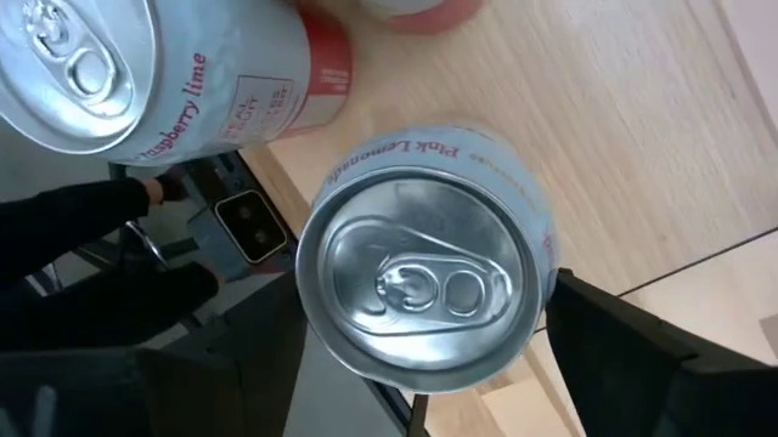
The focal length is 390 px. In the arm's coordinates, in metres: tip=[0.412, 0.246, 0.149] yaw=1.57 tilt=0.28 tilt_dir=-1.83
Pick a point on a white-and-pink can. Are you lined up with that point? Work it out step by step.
White-and-pink can: at (419, 285)
Where the gripper would land: (430, 286)
Gap right in the image: about 0.000 m
Gap up in the image: about 0.008 m
Image right, in the arm's axes = (cos(yaw), sin(yaw)) = (cos(1.57), sin(1.57)) = (0.001, 1.000)
Image up, in the arm's axes = (-sin(yaw), cos(yaw)) = (-1.000, 0.001)
Move = gap right * image right + gap up * image up = 0.000 * (0.001, 1.000) + 0.008 * (-1.000, 0.001) = (-0.008, 0.000) m
Target = tip + move = (0.412, 0.246) + (-0.008, 0.000) = (0.404, 0.246) m
Length of the move = sqrt((-0.008)^2 + 0.000^2) = 0.008 m
Lined up (within 0.02 m)? 0.008 < 0.02, so yes
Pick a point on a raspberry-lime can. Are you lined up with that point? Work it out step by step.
Raspberry-lime can: at (111, 73)
Where the gripper would land: (430, 286)
Gap right in the image: about -0.071 m
Gap up in the image: about 0.056 m
Image right, in the arm's axes = (cos(yaw), sin(yaw)) = (cos(1.57), sin(1.57)) = (0.001, 1.000)
Image up, in the arm's axes = (-sin(yaw), cos(yaw)) = (-1.000, 0.001)
Move = gap right * image right + gap up * image up = -0.071 * (0.001, 1.000) + 0.056 * (-1.000, 0.001) = (-0.056, -0.071) m
Target = tip + move = (0.412, 0.246) + (-0.056, -0.071) = (0.356, 0.175) m
Length of the move = sqrt((-0.056)^2 + (-0.071)^2) = 0.090 m
Lined up (within 0.02 m)? 0.090 >= 0.02, so no
